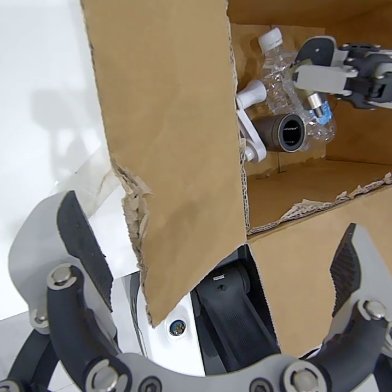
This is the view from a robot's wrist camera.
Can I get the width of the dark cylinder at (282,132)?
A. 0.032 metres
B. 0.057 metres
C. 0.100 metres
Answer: B
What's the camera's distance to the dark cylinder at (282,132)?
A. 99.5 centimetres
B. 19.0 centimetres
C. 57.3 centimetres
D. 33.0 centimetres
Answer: D
